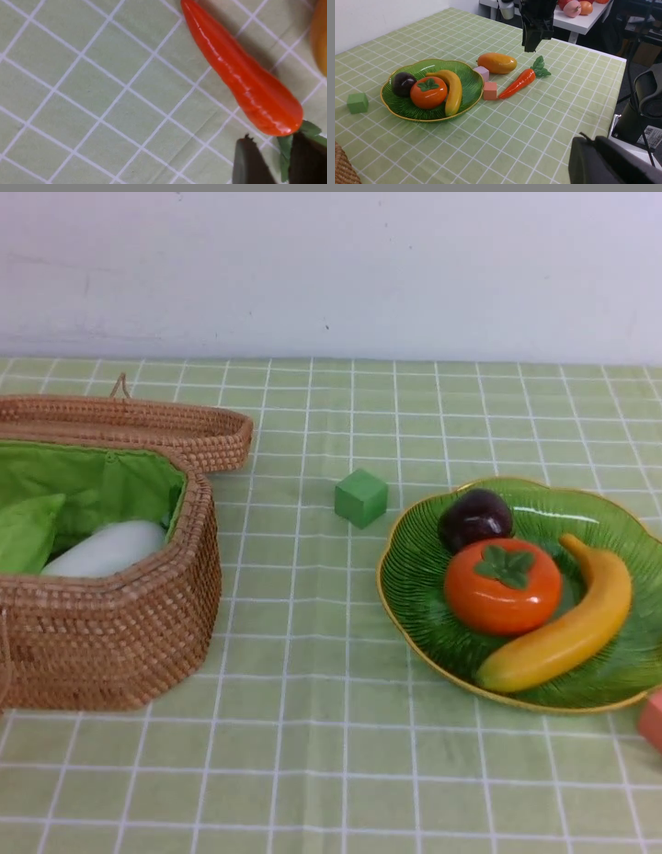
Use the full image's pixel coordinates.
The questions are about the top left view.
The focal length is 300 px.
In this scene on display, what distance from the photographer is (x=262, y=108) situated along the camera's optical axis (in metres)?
0.254

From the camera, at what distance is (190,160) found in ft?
0.984

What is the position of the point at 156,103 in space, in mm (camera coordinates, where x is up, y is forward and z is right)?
(-10, 282, -7)

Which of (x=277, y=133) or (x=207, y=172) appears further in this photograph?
(x=207, y=172)

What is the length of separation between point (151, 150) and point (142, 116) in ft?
0.114

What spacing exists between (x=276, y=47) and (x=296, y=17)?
0.103ft

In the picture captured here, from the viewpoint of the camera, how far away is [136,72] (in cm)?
27.1

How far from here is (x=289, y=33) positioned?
0.289 m

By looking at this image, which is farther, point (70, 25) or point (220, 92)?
point (220, 92)

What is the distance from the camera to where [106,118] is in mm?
276

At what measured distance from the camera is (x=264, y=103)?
25.3 cm

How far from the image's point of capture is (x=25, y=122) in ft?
0.870

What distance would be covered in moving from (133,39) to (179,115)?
0.273 feet

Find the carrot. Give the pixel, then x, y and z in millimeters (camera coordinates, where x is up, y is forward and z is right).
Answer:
(242, 72), at (16, 251, 64)

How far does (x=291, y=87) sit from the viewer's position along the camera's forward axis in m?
0.302

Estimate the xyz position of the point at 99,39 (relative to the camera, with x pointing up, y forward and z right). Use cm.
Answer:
(4.5, 25.9, -5.5)

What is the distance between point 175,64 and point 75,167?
0.132 metres
